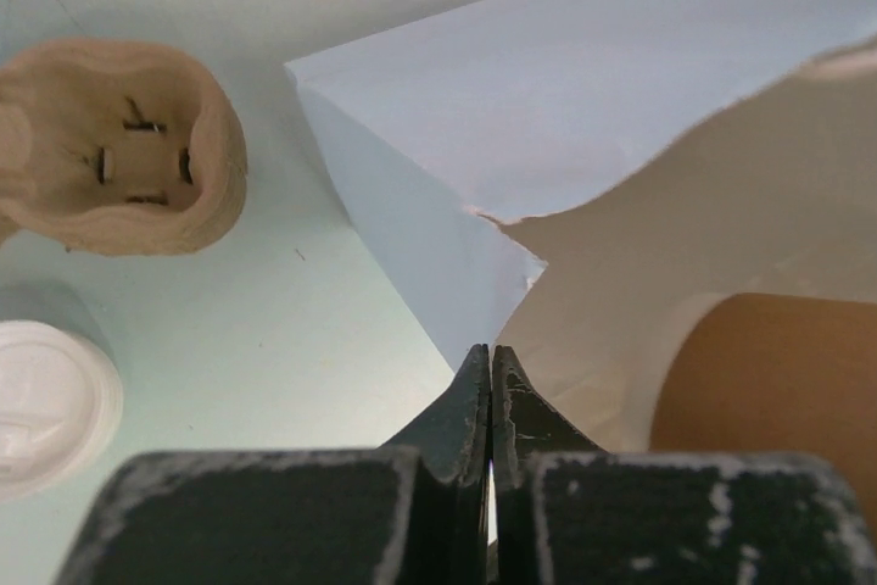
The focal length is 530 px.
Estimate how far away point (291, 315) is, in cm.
34.6
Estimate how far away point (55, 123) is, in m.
0.273
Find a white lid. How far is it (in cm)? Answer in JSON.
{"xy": [49, 377], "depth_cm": 28.7}
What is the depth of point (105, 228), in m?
0.258
